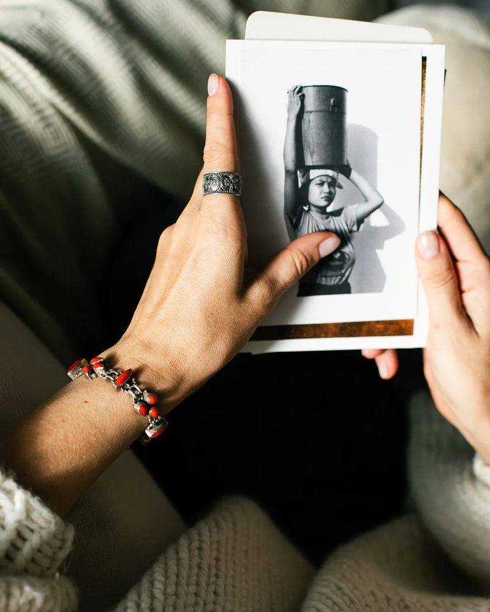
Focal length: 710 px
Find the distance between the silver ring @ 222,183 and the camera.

That's 14.4 in.

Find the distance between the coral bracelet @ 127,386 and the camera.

That's 13.7 in.

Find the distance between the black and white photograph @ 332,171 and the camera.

That's 15.7 in.

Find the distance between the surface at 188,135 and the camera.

That's 17.8 in.

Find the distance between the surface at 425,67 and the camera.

That's 15.5 in.

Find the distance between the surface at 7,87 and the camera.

That's 14.7 in.

